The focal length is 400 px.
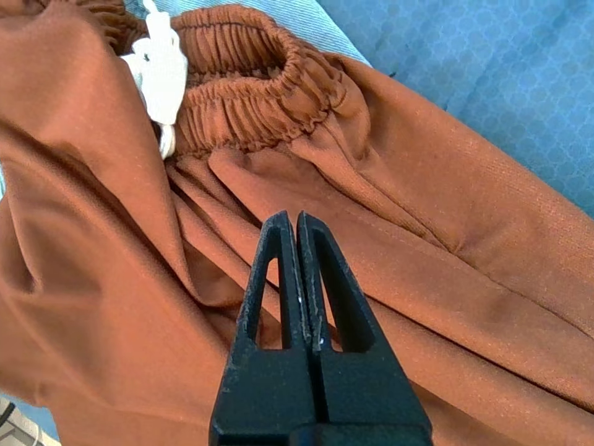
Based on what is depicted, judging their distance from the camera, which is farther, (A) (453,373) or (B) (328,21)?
(B) (328,21)

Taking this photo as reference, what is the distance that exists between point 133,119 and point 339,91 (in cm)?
9.7

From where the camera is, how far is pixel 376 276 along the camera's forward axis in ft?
0.561

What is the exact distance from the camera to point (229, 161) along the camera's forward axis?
0.620ft

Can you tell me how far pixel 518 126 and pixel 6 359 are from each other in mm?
328

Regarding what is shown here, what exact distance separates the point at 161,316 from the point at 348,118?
13.6 cm

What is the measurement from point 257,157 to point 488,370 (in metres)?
0.134

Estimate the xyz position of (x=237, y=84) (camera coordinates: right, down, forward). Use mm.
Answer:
(-28, -64, 182)

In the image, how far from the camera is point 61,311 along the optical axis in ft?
0.708

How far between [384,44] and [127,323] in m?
0.206

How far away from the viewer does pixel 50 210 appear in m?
0.205

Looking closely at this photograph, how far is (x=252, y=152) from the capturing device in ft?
0.639

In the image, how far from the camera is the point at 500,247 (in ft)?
0.573

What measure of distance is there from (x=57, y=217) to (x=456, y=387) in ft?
0.683

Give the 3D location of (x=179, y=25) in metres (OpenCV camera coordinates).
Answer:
(-0.060, -0.100, 0.196)

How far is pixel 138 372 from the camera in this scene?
0.705 feet

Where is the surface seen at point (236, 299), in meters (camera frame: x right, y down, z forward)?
(-0.031, 0.039, 0.201)

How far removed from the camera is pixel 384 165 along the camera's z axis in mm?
186

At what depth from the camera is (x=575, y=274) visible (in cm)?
16.5
